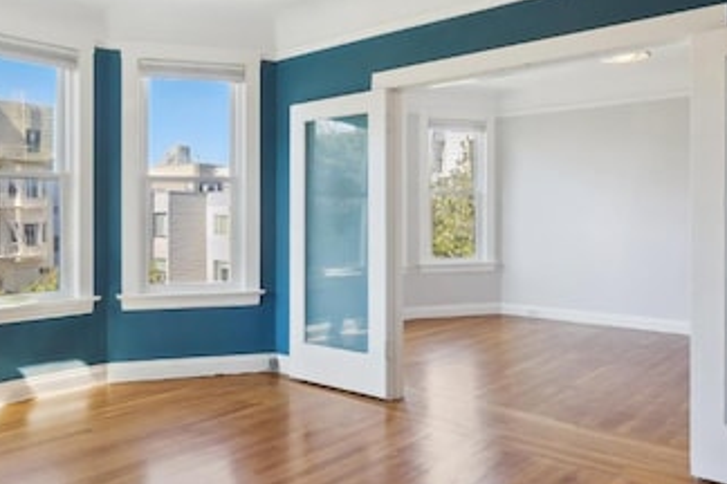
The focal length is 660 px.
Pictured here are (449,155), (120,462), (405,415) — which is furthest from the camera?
(449,155)

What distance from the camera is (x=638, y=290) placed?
776 cm

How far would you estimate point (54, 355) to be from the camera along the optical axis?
4293mm

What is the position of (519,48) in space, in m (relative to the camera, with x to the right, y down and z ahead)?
(0.85, -1.10, 3.96)

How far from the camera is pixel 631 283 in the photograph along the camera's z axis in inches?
307

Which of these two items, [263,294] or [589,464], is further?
[263,294]

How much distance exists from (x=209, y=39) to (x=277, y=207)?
1.39 m

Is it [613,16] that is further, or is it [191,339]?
[191,339]

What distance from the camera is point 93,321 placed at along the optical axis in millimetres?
4530

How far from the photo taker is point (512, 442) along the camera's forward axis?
152 inches

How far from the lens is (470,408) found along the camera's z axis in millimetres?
4477

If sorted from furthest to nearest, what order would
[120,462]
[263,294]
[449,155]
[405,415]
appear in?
[449,155], [263,294], [405,415], [120,462]

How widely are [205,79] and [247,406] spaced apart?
96.7 inches

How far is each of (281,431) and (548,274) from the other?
5294mm

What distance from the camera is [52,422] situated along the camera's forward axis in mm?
3685

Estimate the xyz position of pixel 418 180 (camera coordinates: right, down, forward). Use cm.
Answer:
(60, -75, 817)

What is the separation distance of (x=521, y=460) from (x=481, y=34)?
2414mm

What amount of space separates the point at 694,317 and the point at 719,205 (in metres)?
0.54

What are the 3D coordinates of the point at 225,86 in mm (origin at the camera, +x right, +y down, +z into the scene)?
(-1085, -1218, 4997)

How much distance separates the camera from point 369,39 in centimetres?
461

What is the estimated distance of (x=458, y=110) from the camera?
8285 millimetres

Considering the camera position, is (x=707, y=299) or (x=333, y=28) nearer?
(x=707, y=299)

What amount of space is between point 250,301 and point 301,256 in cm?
56
